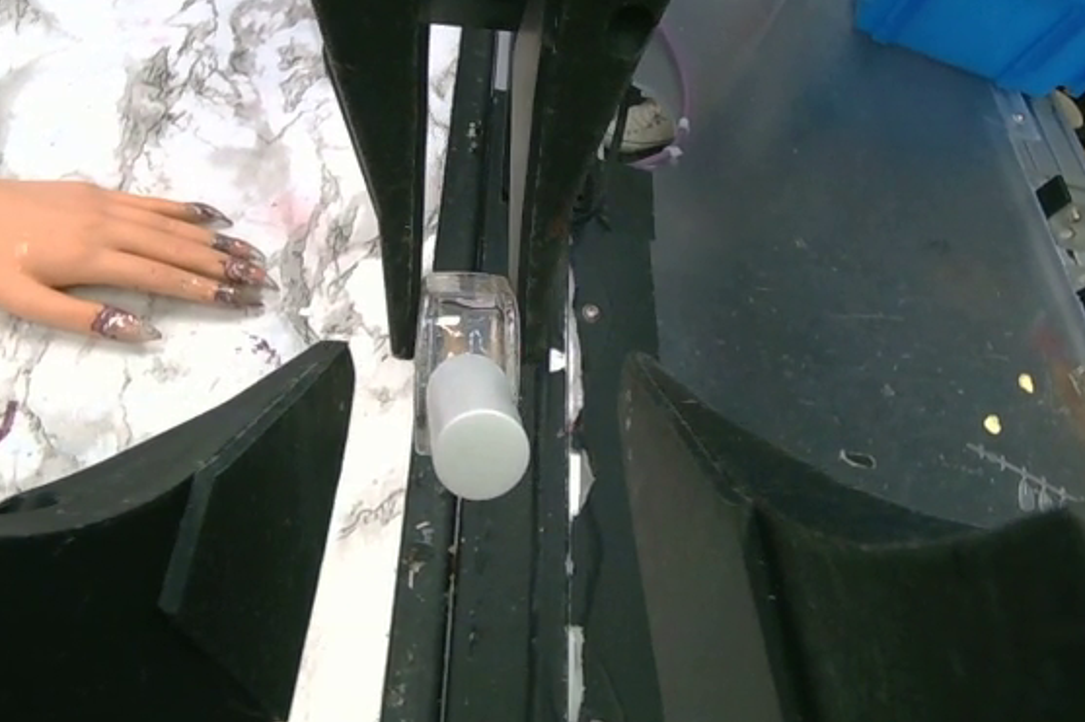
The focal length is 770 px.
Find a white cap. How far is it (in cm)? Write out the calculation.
Location: (482, 452)
Edges: (430, 434), (518, 419)
Apparent span = sqrt((518 - 430)^2 + (434 - 419)^2) = 89 px
Actual span: about 1.4 cm
Depth = focal length * actual span / apparent span = 770 * 1.4 / 89 = 12.1 cm
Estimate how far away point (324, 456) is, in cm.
12.9
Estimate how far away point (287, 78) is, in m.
0.552
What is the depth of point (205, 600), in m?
0.081
